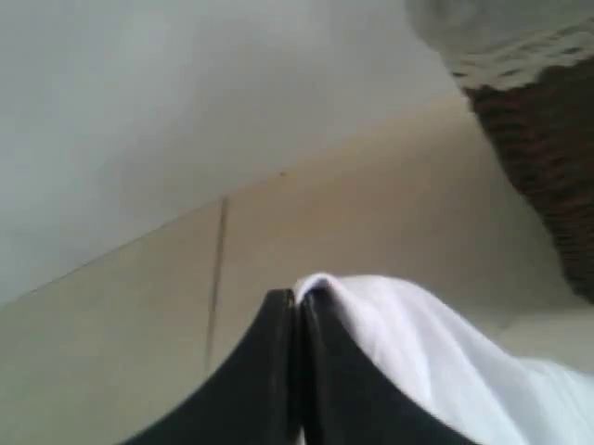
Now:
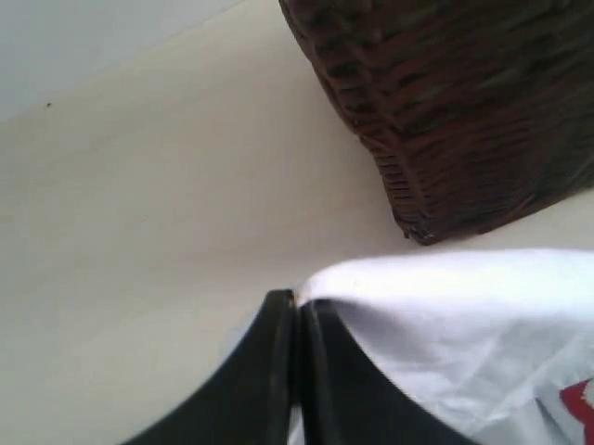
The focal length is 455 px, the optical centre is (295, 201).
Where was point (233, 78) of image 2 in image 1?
[423, 155]
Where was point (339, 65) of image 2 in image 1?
[511, 149]
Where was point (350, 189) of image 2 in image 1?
[525, 250]
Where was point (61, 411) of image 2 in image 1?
hidden
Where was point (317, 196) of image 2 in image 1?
[494, 254]
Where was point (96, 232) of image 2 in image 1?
[307, 267]
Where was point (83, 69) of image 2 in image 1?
[307, 148]
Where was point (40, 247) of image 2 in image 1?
[267, 275]
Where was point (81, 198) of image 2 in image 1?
[298, 242]
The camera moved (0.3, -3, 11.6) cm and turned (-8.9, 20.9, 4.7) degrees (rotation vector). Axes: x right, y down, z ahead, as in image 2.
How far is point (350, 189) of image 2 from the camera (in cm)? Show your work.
Match in image 1: (525, 250)
Lens distortion: small
Corrected for the turn = (525, 250) rotated by (8.9, -20.9, -4.7) degrees = (342, 166)
Shift in y = 166 - 189 = -23 px
Pixels from centre = 166 - 201 = -35 px
Depth = (focal length × move down - pixels from centre × move ahead) / shift = (455 × (-3) - (-35) × 11.6) / (-23) = (-1365 - (-406)) / (-23) = -959 / (-23) = 41.7 cm
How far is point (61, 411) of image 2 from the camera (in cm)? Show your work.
Match in image 1: hidden, so can't triangulate
Estimated depth ≈ 41.3 cm
